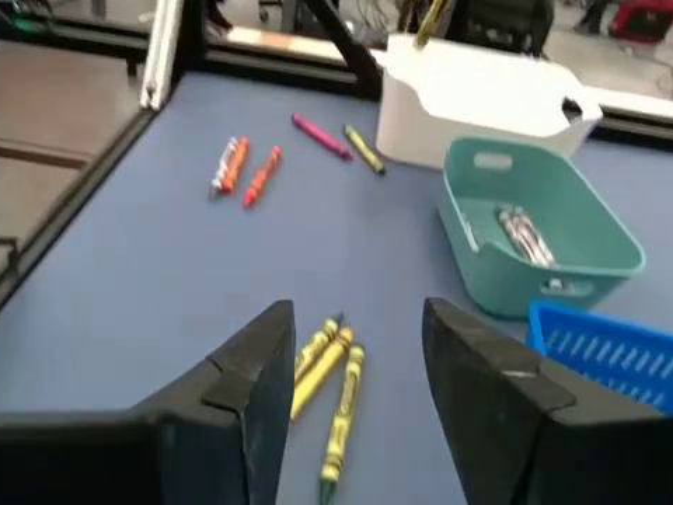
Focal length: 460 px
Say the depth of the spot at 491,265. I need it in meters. 0.287m
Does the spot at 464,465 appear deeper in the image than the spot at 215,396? yes
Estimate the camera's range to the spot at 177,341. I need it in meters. 0.256m
